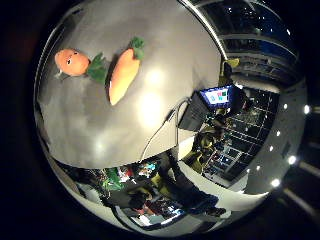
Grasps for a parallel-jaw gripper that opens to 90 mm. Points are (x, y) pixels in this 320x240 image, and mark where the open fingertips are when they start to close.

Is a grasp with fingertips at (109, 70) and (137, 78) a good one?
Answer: Yes

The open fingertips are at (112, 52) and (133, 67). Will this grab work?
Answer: No

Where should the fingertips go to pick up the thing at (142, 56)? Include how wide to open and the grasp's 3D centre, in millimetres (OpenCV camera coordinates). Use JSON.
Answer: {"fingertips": [[108, 71], [135, 81]], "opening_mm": 83, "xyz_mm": [-134, -65, 184]}

